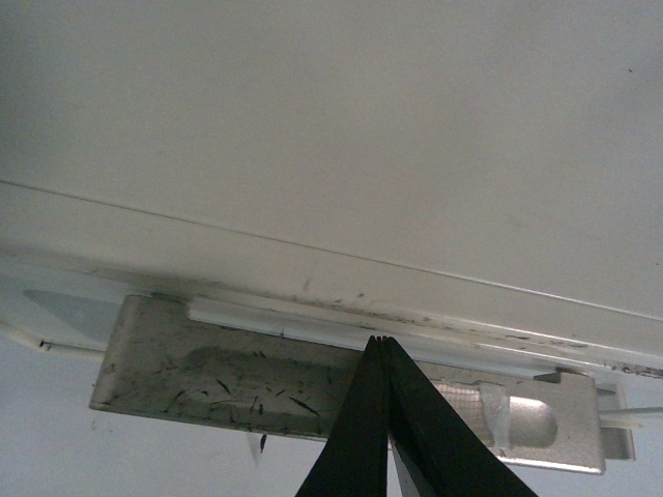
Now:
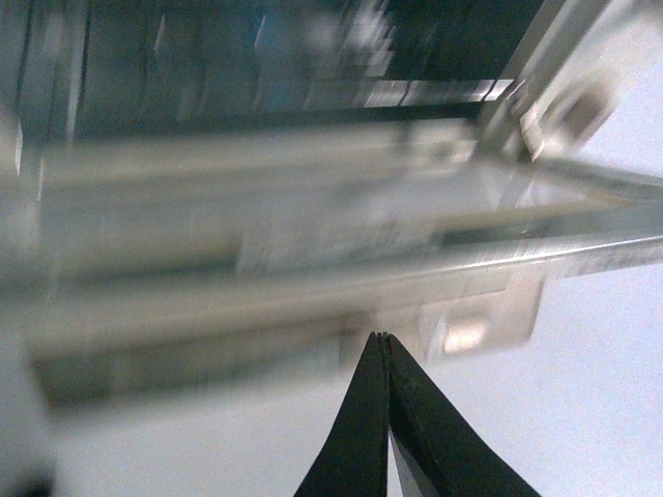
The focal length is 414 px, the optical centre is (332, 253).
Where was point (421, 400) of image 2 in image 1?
on the gripper
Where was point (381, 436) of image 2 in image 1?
on the gripper
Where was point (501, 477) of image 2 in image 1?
on the gripper
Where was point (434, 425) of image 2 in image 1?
on the gripper
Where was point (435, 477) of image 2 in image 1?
on the gripper
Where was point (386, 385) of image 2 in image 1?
on the gripper
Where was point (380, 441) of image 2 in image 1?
on the gripper
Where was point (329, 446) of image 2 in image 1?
on the gripper
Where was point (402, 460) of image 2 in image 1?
on the gripper
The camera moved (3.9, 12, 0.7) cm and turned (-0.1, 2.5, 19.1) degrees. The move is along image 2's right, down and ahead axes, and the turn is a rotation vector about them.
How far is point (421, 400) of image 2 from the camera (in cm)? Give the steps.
Same point in image 1: it moves with the camera, so can't triangulate
Depth: about 7.6 cm
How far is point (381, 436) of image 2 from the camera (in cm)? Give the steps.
Same point in image 1: it moves with the camera, so can't triangulate
Depth: about 6.8 cm
